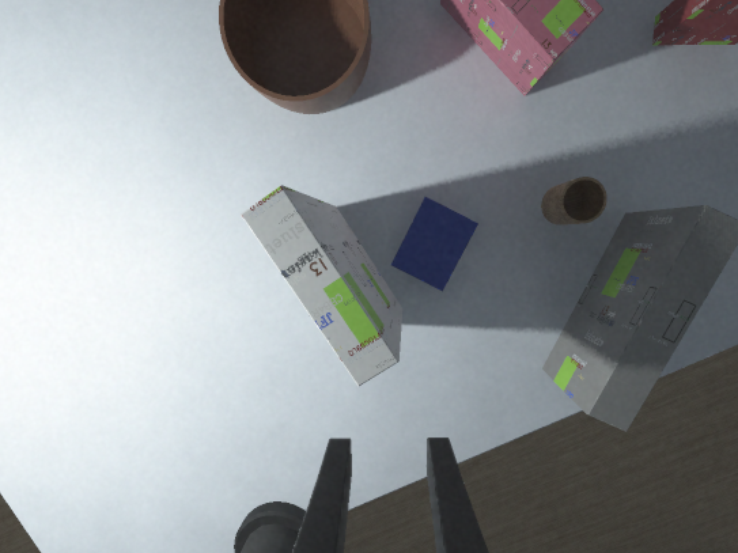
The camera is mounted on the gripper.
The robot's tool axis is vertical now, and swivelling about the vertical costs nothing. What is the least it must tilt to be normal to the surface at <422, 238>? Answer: 0°
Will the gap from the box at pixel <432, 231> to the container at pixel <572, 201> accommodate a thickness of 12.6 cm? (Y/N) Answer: N
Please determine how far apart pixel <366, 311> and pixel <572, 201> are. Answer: 25.9 cm
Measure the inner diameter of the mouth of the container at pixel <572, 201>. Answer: 3.2 cm
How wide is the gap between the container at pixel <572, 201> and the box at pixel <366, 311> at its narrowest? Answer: 15.4 cm
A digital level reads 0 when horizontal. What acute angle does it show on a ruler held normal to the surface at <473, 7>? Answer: 0°
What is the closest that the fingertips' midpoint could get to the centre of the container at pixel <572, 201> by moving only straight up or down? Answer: 16.7 cm
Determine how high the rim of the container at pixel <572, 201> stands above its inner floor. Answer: 4.8 cm
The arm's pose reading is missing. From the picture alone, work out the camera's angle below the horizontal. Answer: 83°
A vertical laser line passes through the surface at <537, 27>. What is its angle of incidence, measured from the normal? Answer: 1°
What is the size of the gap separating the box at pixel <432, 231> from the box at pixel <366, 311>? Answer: 1.4 cm
